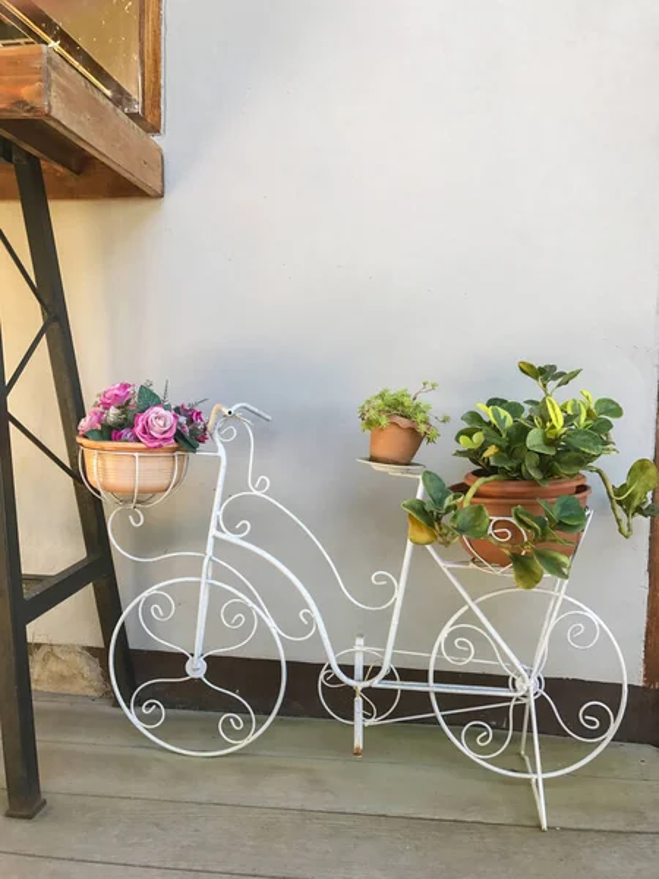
larger in reality the terracotta flower pot at (522,498) or the green potted plant at (399,424) ... the terracotta flower pot
the green potted plant at (399,424) depth estimate ... 5.3 feet
longest extent of the metal support leg at (71,393) ... 3.7 feet
the white metal bicycle plant stand max extent ... 3.7 feet
the wire basket at (132,470) max extent ... 0.7 feet
